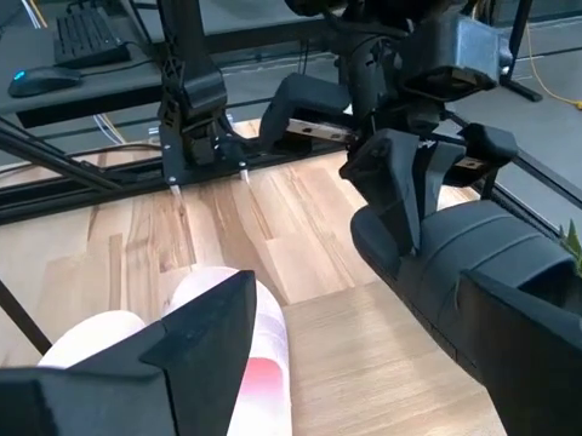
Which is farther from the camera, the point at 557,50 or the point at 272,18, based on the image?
the point at 557,50

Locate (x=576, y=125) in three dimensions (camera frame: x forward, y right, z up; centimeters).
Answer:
(254.2, 197.5, 64.3)

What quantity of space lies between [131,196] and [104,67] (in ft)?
1.45

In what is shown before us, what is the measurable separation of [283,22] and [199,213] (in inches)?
21.74

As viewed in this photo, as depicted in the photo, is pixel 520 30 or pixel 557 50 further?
pixel 557 50

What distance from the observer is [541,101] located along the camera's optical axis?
112.51 inches

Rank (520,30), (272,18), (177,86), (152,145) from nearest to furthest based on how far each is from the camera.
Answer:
1. (177,86)
2. (152,145)
3. (272,18)
4. (520,30)

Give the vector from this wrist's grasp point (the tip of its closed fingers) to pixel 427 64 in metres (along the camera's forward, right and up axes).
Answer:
(0.131, 0.065, 0.115)

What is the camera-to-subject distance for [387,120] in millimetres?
270

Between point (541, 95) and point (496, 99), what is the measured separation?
390 millimetres

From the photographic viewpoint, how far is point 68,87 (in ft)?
2.69

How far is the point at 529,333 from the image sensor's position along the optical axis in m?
0.07

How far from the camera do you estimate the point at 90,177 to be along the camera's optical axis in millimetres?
591

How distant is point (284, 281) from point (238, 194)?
196 millimetres

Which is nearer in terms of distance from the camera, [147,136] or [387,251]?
[387,251]

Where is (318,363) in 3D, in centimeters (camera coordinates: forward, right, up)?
(32.9, 2.4, -12.3)

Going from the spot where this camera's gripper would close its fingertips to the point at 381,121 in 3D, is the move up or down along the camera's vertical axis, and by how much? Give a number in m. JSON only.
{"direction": "up", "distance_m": 0.086}

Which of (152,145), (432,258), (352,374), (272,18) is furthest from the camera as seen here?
(272,18)

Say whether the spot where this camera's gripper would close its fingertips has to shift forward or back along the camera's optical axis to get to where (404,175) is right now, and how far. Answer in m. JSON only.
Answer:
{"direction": "forward", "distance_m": 0.145}

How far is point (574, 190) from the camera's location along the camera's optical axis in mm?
1903

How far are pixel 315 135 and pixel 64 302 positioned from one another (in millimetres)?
368

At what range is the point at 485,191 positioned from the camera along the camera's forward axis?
542 millimetres

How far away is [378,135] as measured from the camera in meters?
0.25

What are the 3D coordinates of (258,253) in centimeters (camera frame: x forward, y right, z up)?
(50.4, -3.9, -4.5)

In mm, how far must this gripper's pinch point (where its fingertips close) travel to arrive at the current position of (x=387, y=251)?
166

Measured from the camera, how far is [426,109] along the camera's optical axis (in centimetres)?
26.5

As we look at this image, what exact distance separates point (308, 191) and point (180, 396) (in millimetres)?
543
